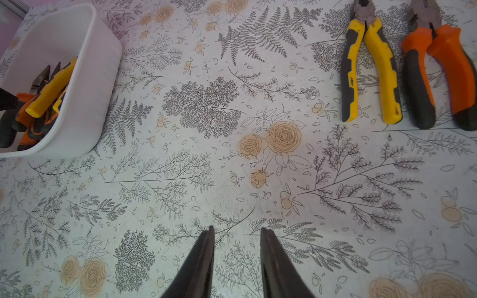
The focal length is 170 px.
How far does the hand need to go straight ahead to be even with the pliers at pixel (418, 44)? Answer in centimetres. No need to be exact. 14 cm
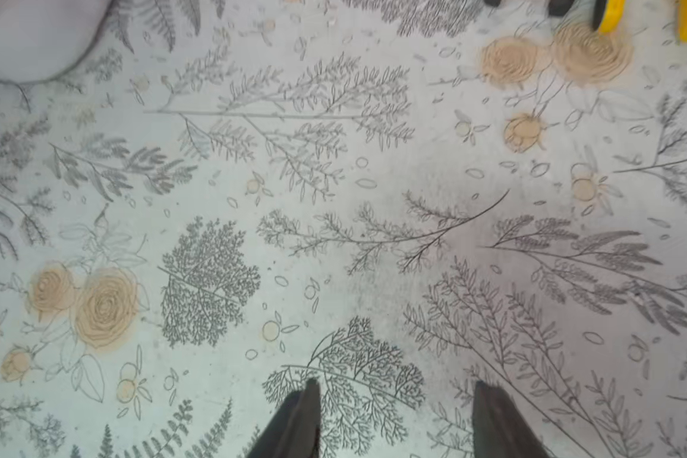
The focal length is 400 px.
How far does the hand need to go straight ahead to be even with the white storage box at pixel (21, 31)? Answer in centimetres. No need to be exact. 18 cm
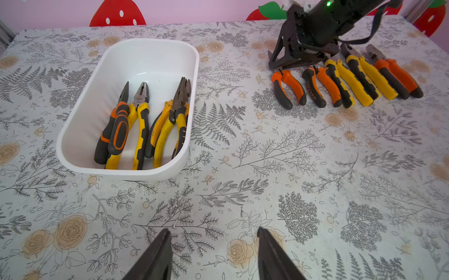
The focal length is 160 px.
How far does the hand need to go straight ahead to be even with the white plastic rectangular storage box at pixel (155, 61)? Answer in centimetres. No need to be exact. 28 cm
